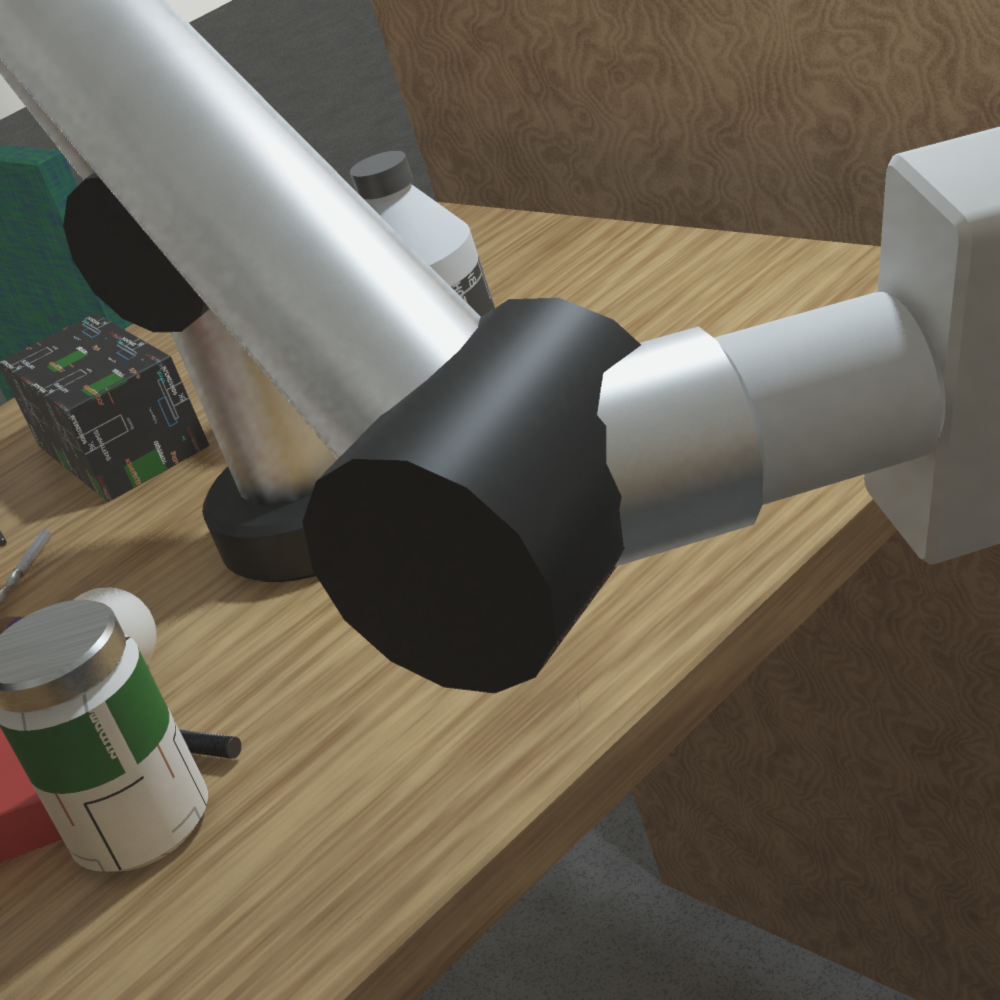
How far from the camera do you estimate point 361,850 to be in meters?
0.688

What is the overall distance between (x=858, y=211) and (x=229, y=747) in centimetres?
59.3

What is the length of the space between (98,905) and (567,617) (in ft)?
1.061

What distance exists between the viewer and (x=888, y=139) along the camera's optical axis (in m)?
1.082

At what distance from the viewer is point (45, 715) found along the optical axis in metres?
0.676

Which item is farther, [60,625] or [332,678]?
[332,678]

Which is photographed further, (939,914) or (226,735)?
(939,914)

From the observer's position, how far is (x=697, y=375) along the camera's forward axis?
499mm

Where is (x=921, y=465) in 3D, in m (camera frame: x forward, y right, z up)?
(0.548, 0.133, 0.011)

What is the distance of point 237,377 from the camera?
842 millimetres

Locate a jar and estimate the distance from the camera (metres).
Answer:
[97, 737], 0.681 metres

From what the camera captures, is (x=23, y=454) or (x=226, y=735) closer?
(x=226, y=735)

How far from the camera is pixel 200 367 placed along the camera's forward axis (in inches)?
33.29

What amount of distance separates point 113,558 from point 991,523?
545 mm

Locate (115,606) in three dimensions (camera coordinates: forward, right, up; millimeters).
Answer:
(824, -183, -51)

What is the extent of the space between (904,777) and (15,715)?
0.931 metres

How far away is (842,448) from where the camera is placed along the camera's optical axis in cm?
51.2

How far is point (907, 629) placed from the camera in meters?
1.329
